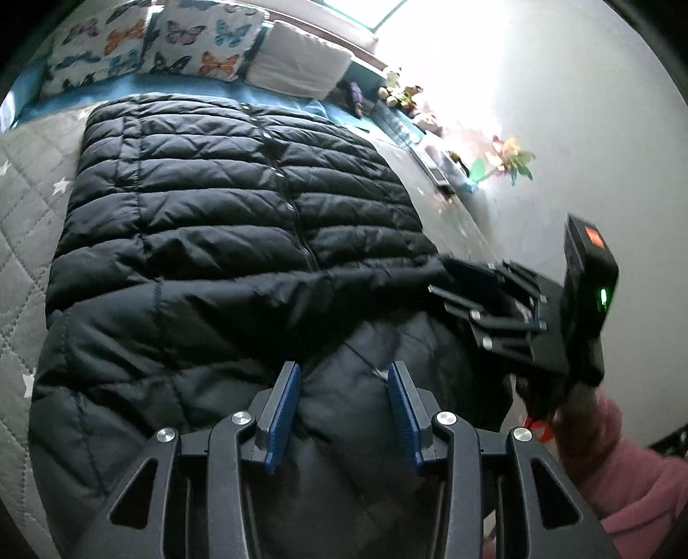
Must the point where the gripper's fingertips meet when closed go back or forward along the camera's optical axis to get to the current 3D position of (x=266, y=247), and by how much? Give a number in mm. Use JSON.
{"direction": "forward", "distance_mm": 57}

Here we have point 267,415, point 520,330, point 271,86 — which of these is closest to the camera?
point 267,415

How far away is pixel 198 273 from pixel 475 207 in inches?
69.07

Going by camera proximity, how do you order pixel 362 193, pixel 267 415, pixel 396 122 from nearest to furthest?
pixel 267 415, pixel 362 193, pixel 396 122

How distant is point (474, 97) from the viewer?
1.32 metres

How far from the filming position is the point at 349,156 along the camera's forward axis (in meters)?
0.33

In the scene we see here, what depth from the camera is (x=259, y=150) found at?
236 mm

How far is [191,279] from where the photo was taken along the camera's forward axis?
0.14 m

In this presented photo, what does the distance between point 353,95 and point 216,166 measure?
5.968 feet

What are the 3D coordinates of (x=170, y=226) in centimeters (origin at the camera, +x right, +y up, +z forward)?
(-11.3, 4.5, 14.2)

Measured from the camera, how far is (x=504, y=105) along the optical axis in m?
1.20

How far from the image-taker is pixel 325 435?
0.12 meters

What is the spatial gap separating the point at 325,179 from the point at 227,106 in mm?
175

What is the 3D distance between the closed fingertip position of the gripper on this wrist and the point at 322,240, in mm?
138

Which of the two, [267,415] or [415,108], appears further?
[415,108]

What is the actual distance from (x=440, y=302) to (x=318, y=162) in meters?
0.21

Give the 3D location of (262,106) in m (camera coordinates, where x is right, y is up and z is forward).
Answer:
(-0.120, 0.273, 0.299)

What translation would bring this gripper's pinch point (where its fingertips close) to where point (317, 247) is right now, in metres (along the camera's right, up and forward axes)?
(-0.024, 0.079, 0.102)

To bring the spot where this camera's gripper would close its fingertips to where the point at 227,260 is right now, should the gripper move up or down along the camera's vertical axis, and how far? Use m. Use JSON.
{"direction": "up", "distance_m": 0.058}

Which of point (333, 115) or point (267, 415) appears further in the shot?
point (333, 115)

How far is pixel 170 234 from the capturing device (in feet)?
0.45

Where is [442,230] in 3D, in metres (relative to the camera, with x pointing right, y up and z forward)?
(0.209, 0.144, 0.540)

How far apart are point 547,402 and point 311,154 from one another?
13.64 inches

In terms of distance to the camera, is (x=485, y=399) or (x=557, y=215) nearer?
(x=485, y=399)

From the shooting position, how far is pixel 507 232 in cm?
140.8

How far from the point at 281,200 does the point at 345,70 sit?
1.76 metres

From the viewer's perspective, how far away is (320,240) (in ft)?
0.78
